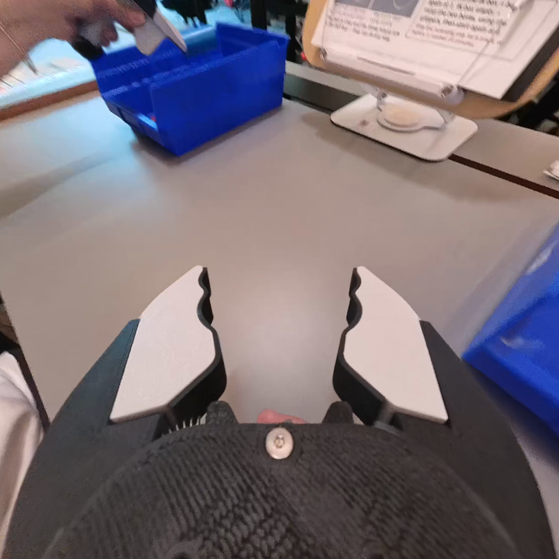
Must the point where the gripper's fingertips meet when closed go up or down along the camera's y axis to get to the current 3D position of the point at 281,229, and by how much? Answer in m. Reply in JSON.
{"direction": "up", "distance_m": 0.057}

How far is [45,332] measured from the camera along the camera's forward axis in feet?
0.785

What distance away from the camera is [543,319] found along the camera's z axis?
8.87 inches

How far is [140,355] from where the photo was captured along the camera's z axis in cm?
7.3

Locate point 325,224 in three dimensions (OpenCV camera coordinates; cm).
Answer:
(6.0, -7.2, 30.7)

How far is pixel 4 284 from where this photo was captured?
27.4cm

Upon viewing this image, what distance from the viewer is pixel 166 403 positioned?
6.1 centimetres

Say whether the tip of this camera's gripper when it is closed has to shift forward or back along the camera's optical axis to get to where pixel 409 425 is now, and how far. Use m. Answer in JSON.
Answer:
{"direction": "back", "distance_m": 0.088}

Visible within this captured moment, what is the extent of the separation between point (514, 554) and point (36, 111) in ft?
2.876

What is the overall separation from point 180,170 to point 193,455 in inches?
16.82

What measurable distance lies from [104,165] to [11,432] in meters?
0.389

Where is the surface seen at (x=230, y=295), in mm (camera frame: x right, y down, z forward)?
(-54, 18, 255)

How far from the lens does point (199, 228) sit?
313 millimetres

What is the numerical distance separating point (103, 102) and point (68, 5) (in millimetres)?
297

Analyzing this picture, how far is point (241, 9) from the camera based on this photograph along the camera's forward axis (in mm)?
4004

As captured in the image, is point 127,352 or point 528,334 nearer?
point 127,352

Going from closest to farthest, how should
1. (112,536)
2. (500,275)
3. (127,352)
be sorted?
(112,536) → (127,352) → (500,275)

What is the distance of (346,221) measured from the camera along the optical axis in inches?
12.16

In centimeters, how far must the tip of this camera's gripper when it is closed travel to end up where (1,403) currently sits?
30.7

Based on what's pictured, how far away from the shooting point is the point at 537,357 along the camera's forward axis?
20.6cm

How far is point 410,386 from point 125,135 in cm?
60.0

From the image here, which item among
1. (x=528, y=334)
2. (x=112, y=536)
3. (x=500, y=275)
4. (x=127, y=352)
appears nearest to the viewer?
(x=112, y=536)

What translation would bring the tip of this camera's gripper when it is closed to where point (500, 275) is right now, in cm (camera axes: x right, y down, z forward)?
(24.1, 0.3, 11.1)

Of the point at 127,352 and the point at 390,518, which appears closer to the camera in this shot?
the point at 390,518

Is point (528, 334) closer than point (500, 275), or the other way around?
point (528, 334)

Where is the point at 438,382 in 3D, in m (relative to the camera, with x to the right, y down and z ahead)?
(0.045, 0.029, 0.067)

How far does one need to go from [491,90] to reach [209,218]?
0.351 m
